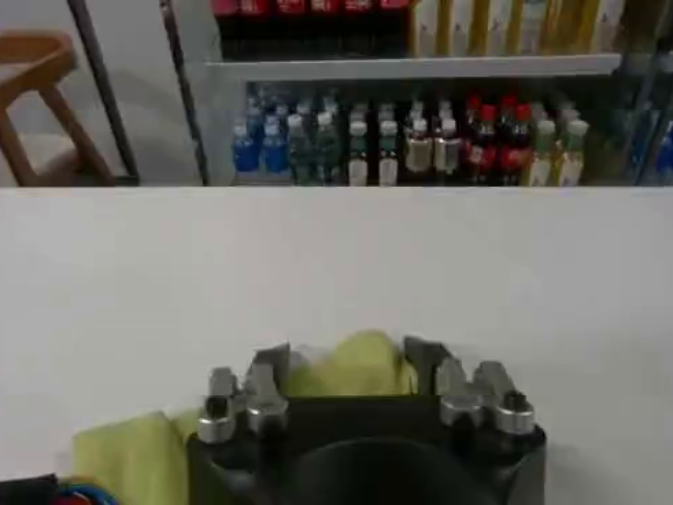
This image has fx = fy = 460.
* **point [620, 70] depth:** 37.1 inches.
* **depth reading for point [509, 98]:** 42.3 inches.
* **measured distance point [518, 207] to point [620, 70]:** 33.2 inches.
* **nearest pick (point [45, 153], point [553, 48]):** Point [553, 48].
* **point [518, 207] depth:** 12.9 inches.
